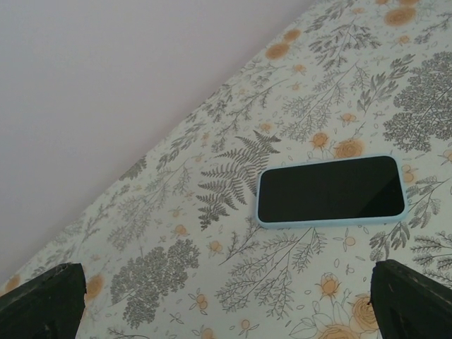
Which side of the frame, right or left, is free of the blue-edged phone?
Left.

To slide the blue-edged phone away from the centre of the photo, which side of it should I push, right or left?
Left.

